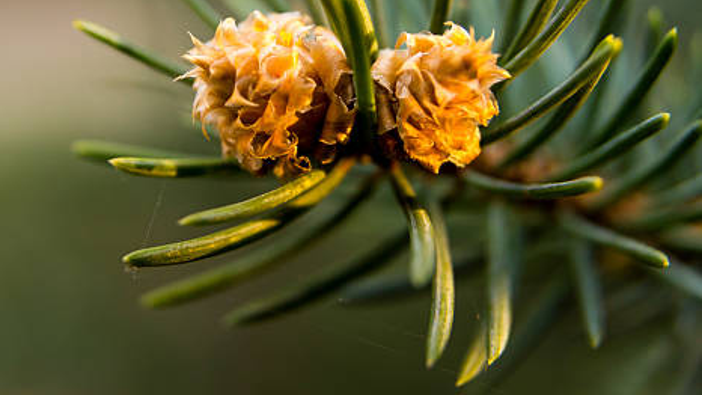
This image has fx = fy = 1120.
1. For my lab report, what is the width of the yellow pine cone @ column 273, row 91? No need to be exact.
I'd say 1 centimeter.
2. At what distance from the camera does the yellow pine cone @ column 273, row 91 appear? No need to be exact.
Roughly 7 centimeters from the viewpoint.
